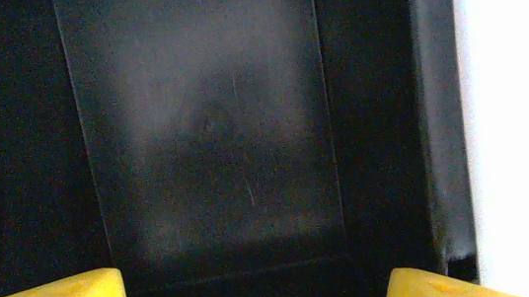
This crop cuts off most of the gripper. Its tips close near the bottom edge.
How far must the arm move sideways so the gripper is aligned with the black bin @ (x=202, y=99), in m? Roughly is fine. Tell me briefly.
=> 0.02 metres left, roughly.
Report the distance the black bin lies ahead of the fingertips along the gripper's heading. Measure in m. Roughly is fine. Tell me briefly.
=> Close to 0.08 metres.
